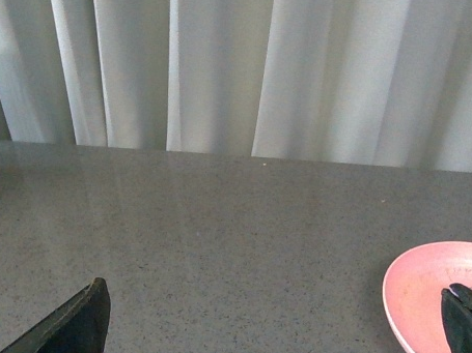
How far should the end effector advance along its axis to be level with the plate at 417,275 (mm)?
279mm forward.
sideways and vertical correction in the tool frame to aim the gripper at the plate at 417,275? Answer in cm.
Move 19.4cm to the right and 22.2cm down.
